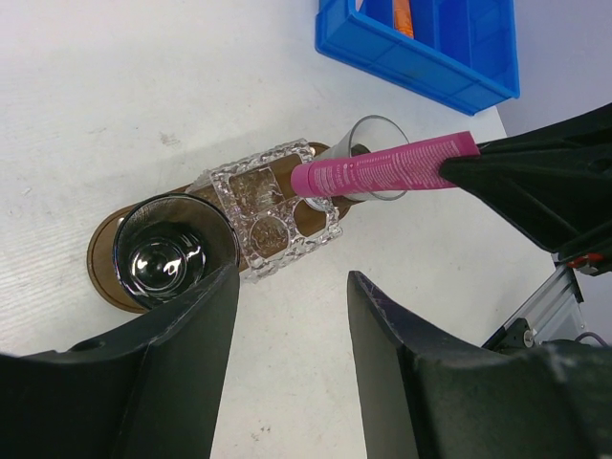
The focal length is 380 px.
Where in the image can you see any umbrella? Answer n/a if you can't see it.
n/a
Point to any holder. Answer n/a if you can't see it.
(x=273, y=206)
